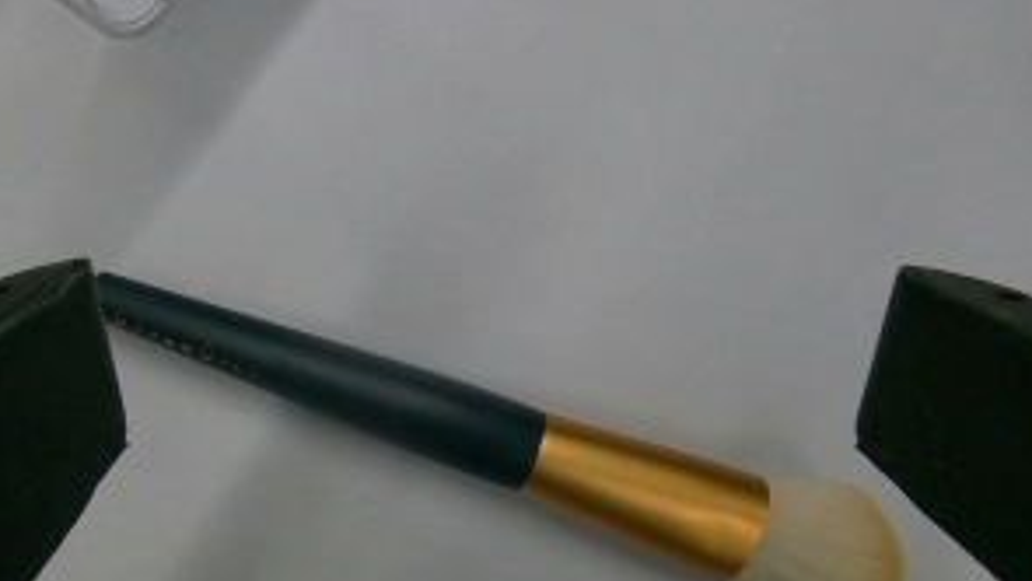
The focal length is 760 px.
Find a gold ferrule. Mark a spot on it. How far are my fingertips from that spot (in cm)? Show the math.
Where the fingertips would meet: at (481, 328), depth ≈ 10.8 cm
Gold ferrule: at (676, 502), depth ≈ 14.6 cm
Ahead = object depth − fingertip depth = 14.6 − 10.8 = 3.8 cm
Right of the fingertips ≈ 3.9 cm
Down from the fingertips ≈ 3.2 cm
Straight-line distance = √(ahead² + right² + down²) = √(3.8² + 3.9² + 3.2²) = 6.3 cm
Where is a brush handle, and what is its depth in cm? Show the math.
Pixel: (446, 421)
Edges: (305, 404), (327, 341)
Span in the image = √((327 − 305)² + (404 − 341)²) = 67 px
Actual span ≈ 1.3 cm
Depth = focal length × actual span / span in the image = 760 × 1.3 / 67 = 14.7 cm
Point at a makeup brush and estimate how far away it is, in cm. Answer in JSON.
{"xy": [788, 540], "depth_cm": 14.4}
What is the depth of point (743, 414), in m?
0.166
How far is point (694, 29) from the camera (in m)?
0.179
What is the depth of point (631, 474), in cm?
14.6
